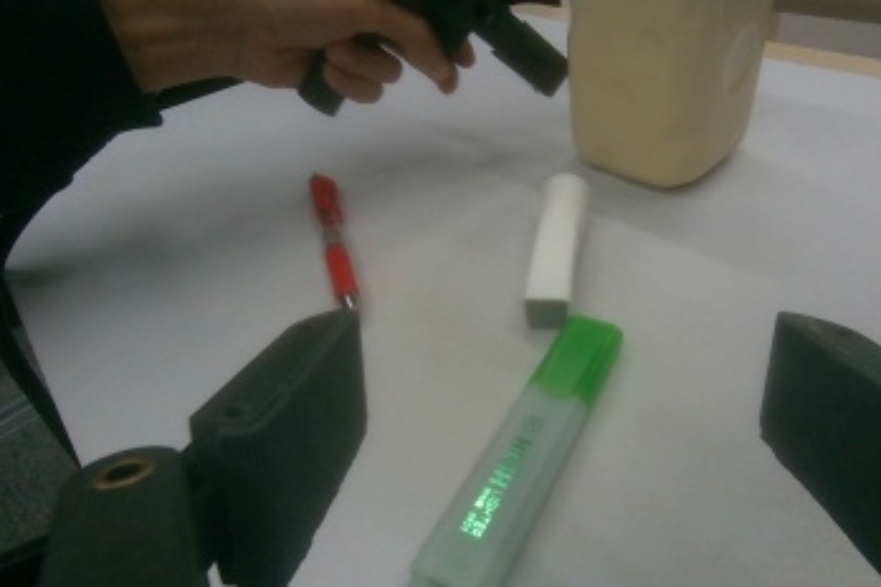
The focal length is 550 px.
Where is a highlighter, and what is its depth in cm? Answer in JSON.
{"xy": [474, 542], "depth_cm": 15.5}
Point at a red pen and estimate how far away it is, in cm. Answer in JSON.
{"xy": [322, 183], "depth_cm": 32.9}
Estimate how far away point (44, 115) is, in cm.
25.7
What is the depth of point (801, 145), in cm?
33.3
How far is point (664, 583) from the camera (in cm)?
15.8
